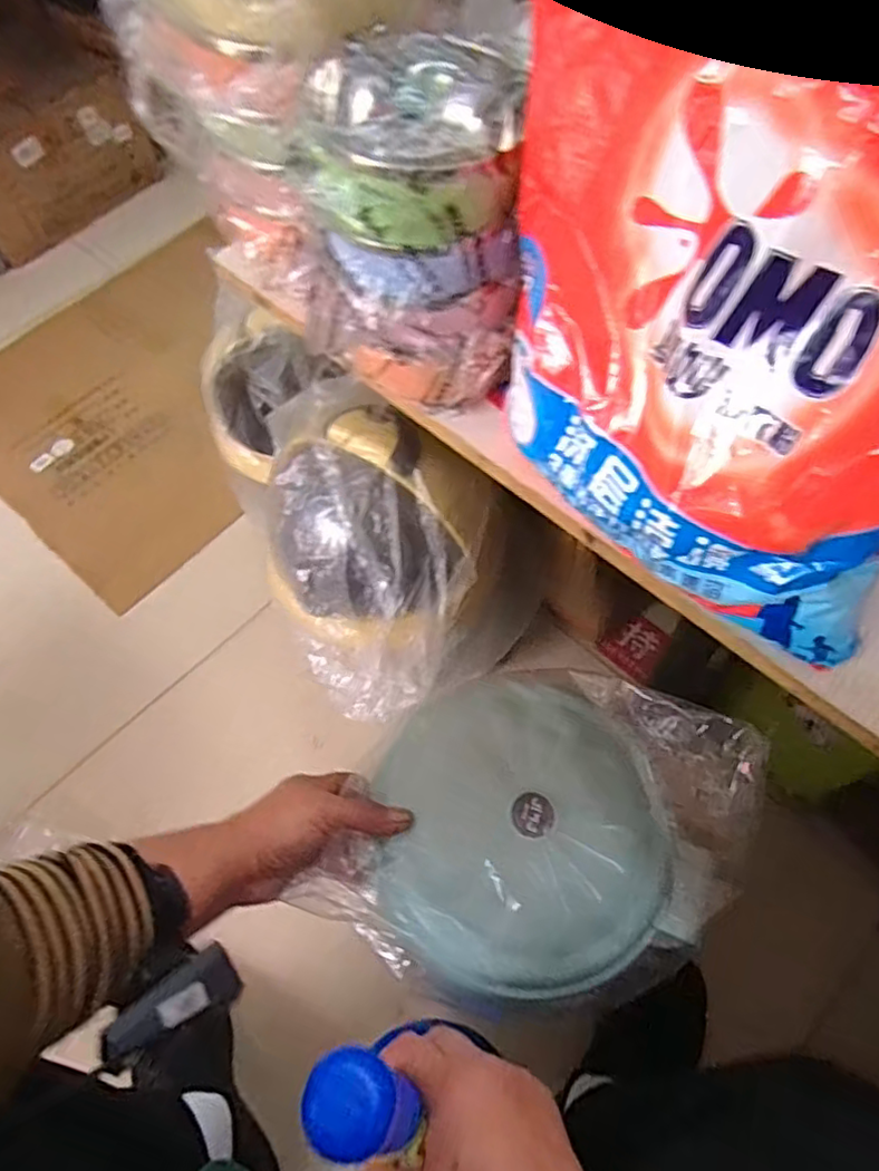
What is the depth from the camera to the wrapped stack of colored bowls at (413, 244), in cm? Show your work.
Opposite edges: (437, 31), (422, 407)
Real size parallel to the image plane ≈ 22.5 cm
Size in the image = sqrt((437 - 422)^2 + (407 - 31)^2) = 376 px
Focal length ≈ 700 px
Depth = focal length * real size / size in the image = 700 * 22.5 / 376 = 41.9 cm
